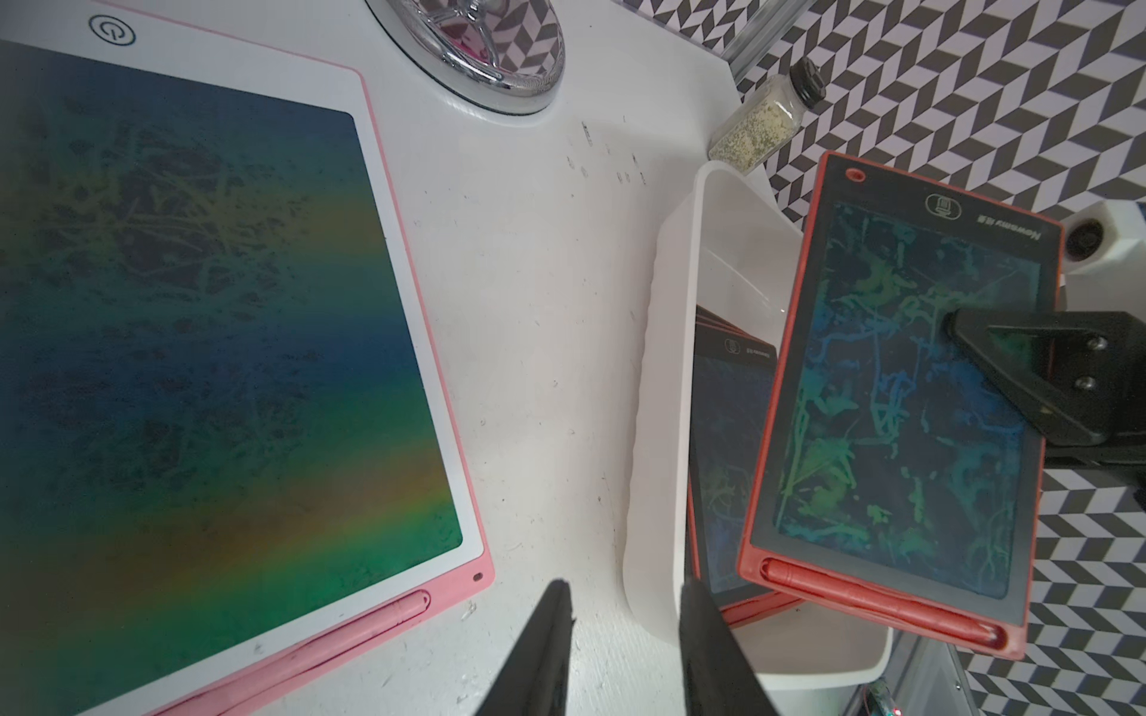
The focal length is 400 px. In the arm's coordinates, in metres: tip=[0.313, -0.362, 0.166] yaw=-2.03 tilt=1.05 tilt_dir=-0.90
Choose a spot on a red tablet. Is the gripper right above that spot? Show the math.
Red tablet: at (893, 503)
Where the gripper would land: (434, 590)
Error right in the image ≈ 0.157 m
Error up in the image ≈ 0.035 m
Image right, in the arm's axes = (cos(yaw), sin(yaw)) = (cos(-2.03), sin(-2.03)) = (-0.443, -0.896)
Image up, in the arm's axes = (-sin(yaw), cos(yaw)) = (0.896, -0.443)
Move = error right × image right + error up × image up = 0.157 × (-0.443, -0.896) + 0.035 × (0.896, -0.443) = (-0.038, -0.156) m
Goal = tip + move = (0.313, -0.362) + (-0.038, -0.156) = (0.275, -0.518) m
Length of the move = √((-0.038)² + (-0.156)²) = 0.161 m
Lined up (within 0.02 m)? 0.161 ≥ 0.02, so no
